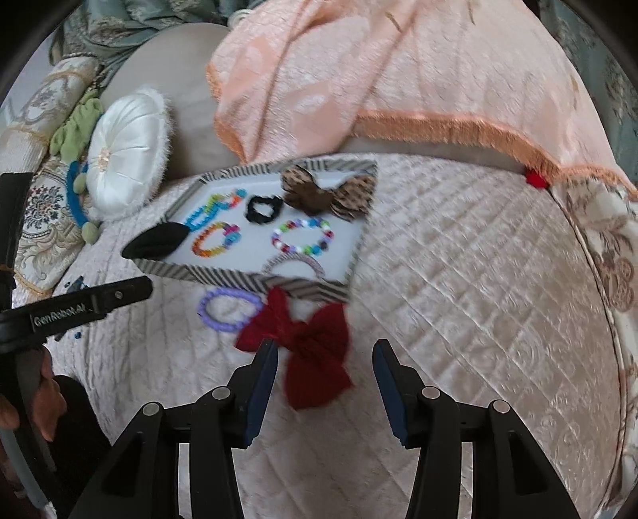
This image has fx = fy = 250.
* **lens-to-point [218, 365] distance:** 200 millimeters
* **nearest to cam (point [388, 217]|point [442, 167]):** point [388, 217]
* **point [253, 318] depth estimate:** 208 millimeters
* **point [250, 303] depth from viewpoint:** 240 millimeters
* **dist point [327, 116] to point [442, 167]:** 223 millimeters
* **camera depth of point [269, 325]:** 196 millimeters
